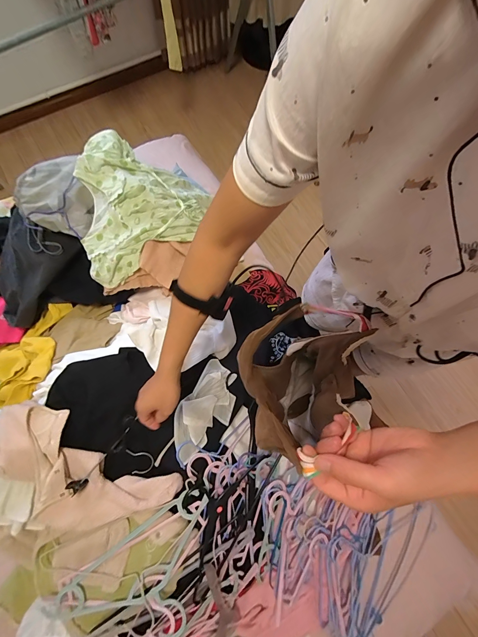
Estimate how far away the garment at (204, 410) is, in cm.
68.4
